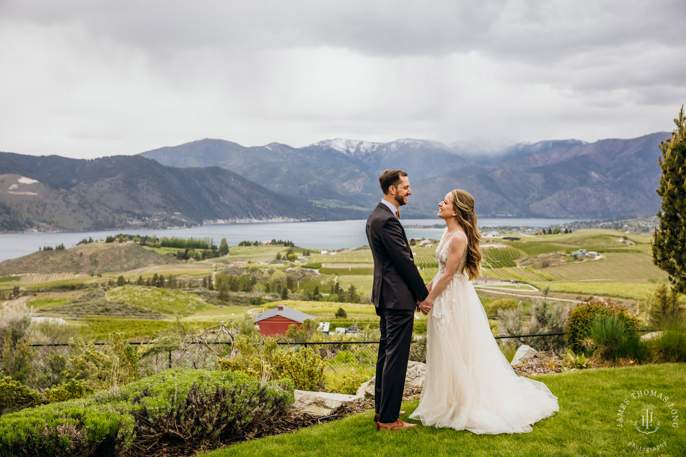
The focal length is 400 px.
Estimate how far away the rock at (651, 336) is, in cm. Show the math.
Edge pixels: (640, 338), (662, 332)
True size ≈ 41.2 cm
Size in pixels = √((662 − 640)² + (338 − 332)²) = 23 px
Depth = focal length × true size / size in pixels = 400 × 41.2 / 23 = 716.5 cm
